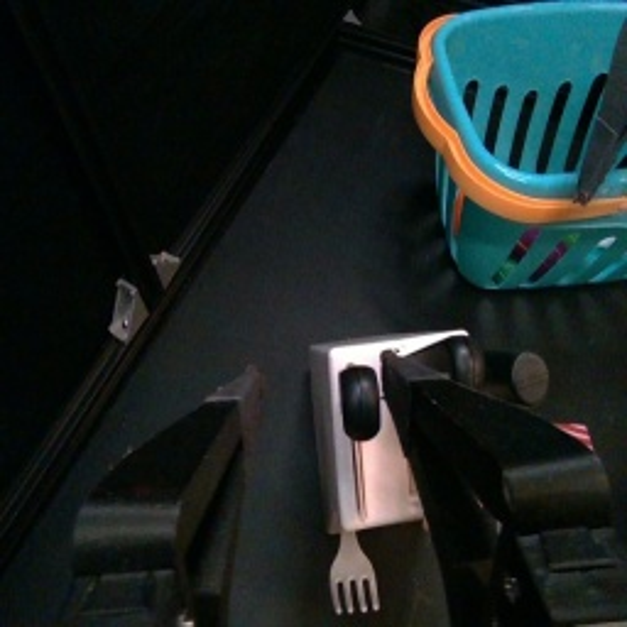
Q1. Which one is less deep in the scene, the black knob at pixel <368, 420> or the surface at <45, 444>? Use a full sentence.
A1. Between the black knob at pixel <368, 420> and the surface at <45, 444>, the lens is nearest to the black knob at pixel <368, 420>.

Q2. Which one is less deep in the scene, the surface at <30, 581> or the surface at <312, 104>? Use a full sentence.
A2. Between the surface at <30, 581> and the surface at <312, 104>, the lens is nearest to the surface at <30, 581>.

Q3. Which one is less deep in the scene, the surface at <422, 160> or the surface at <518, 86>? Use a full sentence.
A3. Between the surface at <422, 160> and the surface at <518, 86>, the lens is nearest to the surface at <518, 86>.

Q4. Which one is less deep in the scene, the surface at <378, 121> or the surface at <30, 219>? Use a full sentence.
A4. Between the surface at <378, 121> and the surface at <30, 219>, the lens is nearest to the surface at <30, 219>.

Q5. How far do you reckon the black knob at pixel <368, 420> is from the surface at <30, 581>? Use a full sentence.
A5. Between the black knob at pixel <368, 420> and the surface at <30, 581>, the distance is 11.3 inches.

